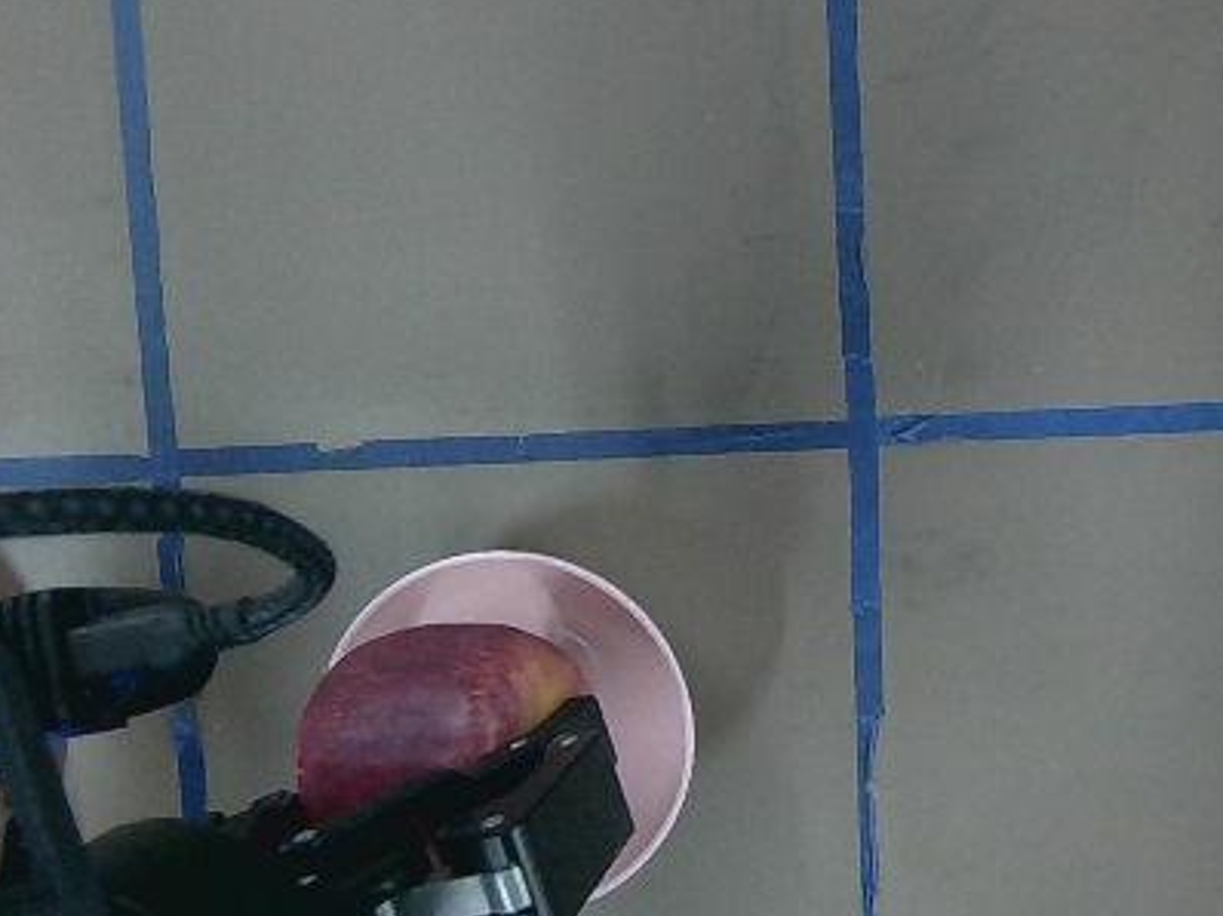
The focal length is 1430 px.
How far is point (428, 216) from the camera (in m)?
0.491
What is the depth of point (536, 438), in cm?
49.8
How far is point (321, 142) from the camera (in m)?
0.489
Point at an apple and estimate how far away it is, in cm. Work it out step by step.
Pixel: (419, 702)
Opposite edges: (300, 750), (560, 649)
Span in the image = sqrt((560 - 300)^2 + (750 - 649)^2) = 279 px
Real span: about 7.6 cm
Depth = focal length * real span / span in the image = 1430 * 7.6 / 279 = 39.0 cm
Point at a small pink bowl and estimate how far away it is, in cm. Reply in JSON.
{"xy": [548, 597], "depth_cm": 46.6}
